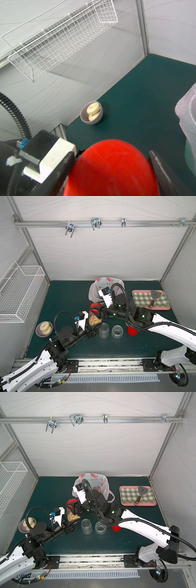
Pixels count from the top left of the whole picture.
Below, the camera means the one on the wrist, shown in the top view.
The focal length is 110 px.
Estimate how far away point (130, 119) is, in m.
0.516
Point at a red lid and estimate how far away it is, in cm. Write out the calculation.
Position in the image: (110, 166)
Edges: (73, 167), (151, 167)
Apparent size = 151 - 73 = 78 px
True size ~ 5.8 cm
Depth = focal length * true size / apparent size = 110 * 5.8 / 78 = 8.2 cm
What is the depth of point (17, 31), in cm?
39.6
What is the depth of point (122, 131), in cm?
49.4
